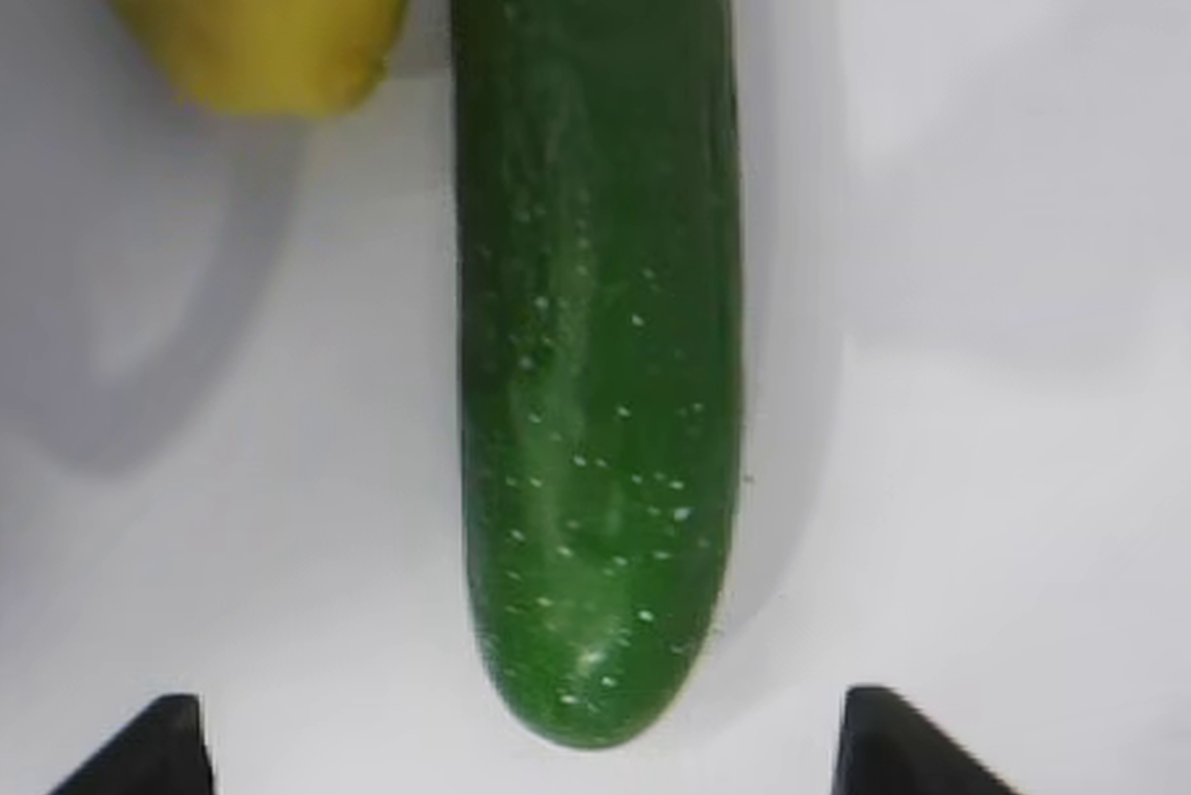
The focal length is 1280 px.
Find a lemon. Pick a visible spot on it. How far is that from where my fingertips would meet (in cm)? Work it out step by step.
Where the fingertips would meet: pixel (513, 778), depth ~ 12.1 cm
Lemon: pixel (255, 3), depth ~ 18.7 cm
Ahead = object depth - fingertip depth = 18.7 - 12.1 = 6.6 cm
Right of the fingertips ~ -3.8 cm
Down from the fingertips ~ -9.8 cm
Straight-line distance = sqrt(ahead**2 + right**2 + down**2) = sqrt(6.6**2 + (-3.8)**2 + (-9.8)**2) = 12.4 cm
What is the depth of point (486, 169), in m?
0.191
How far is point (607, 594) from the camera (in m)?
0.191
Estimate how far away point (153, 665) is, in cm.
23.5
